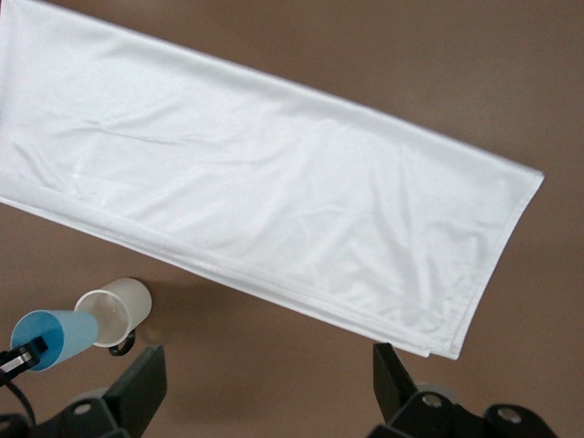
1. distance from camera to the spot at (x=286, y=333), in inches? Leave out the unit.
24.4
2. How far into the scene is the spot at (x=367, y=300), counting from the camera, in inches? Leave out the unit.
23.8
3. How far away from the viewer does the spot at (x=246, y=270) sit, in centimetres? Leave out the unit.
61.1
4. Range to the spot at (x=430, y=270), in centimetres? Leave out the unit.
58.9
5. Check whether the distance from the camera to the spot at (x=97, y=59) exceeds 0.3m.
Yep
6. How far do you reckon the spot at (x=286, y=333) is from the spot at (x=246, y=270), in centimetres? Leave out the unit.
13.2
